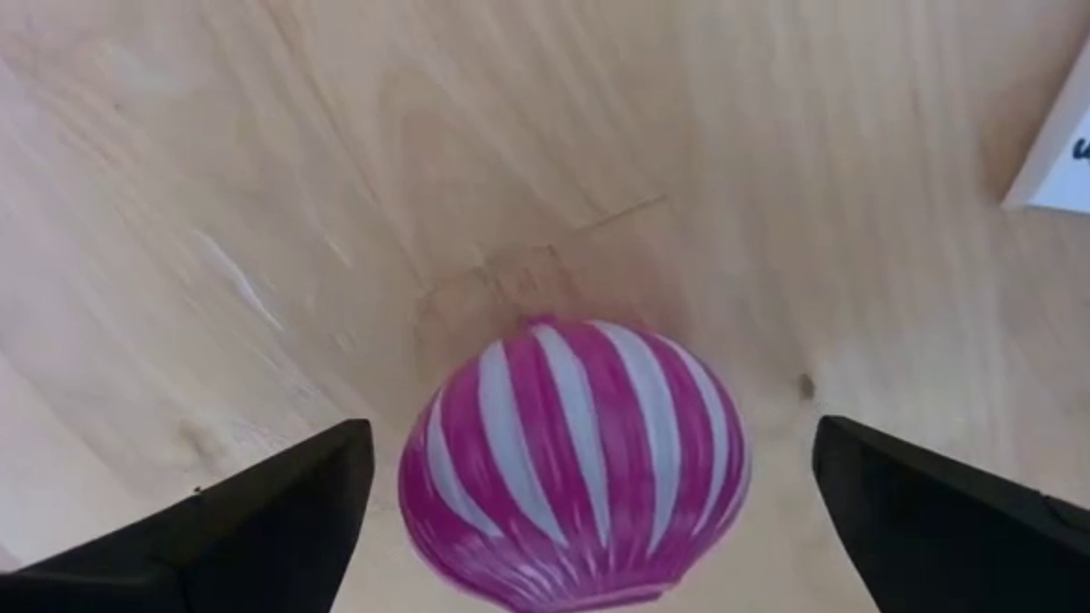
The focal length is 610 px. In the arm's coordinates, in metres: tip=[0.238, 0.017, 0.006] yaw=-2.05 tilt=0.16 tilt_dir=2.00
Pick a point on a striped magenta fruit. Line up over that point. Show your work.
Striped magenta fruit: pixel (573, 466)
Where the gripper would land: (592, 441)
Gap right in the picture ≈ -0.002 m
Gap up in the picture ≈ 0.016 m, ignoring height (the point only appears below the landing spot because of the viewpoint)
Picture right, in the arm's axes = (cos(yaw), sin(yaw)) = (cos(-2.05), sin(-2.05)) = (-0.461, -0.887)
Picture up, in the arm's axes = (-sin(yaw), cos(yaw)) = (0.887, -0.461)
Move = gap right × picture right + gap up × picture up = -0.002 × (-0.461, -0.887) + 0.016 × (0.887, -0.461) = (0.015, -0.006) m
New position = tip + move = (0.238, 0.017) + (0.015, -0.006) = (0.253, 0.011) m
Length of the move = √(0.015² + (-0.006)²) = 0.016 m
Already lined up (within 0.02 m)? 0.016 < 0.02, so yes
